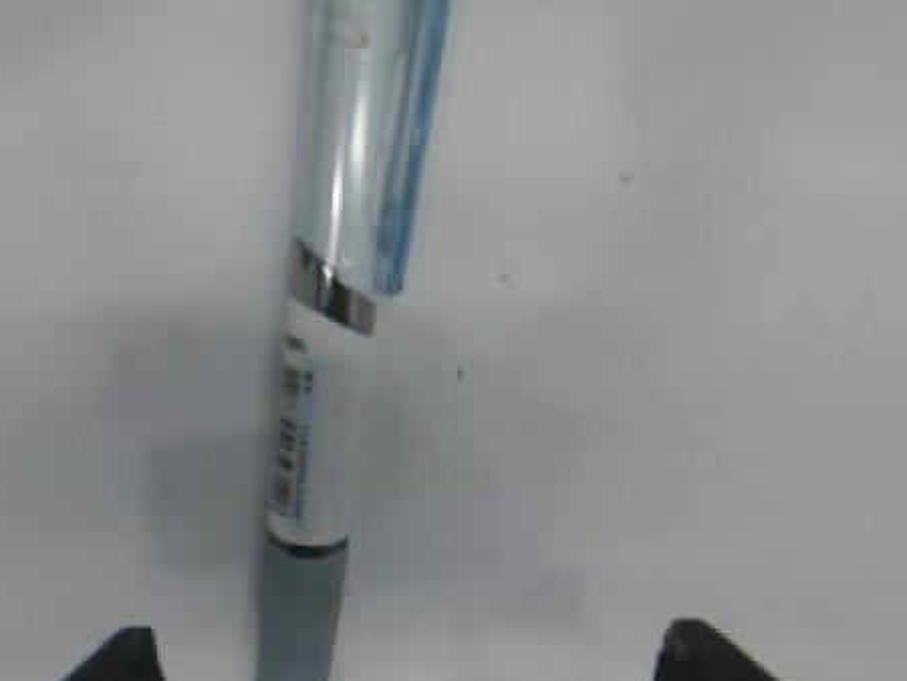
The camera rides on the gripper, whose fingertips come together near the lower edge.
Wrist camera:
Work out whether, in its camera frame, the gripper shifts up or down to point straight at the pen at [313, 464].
up
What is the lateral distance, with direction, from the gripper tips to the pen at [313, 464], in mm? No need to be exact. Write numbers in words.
left by twelve millimetres
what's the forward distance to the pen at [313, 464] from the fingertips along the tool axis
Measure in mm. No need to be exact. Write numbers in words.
twenty-four millimetres
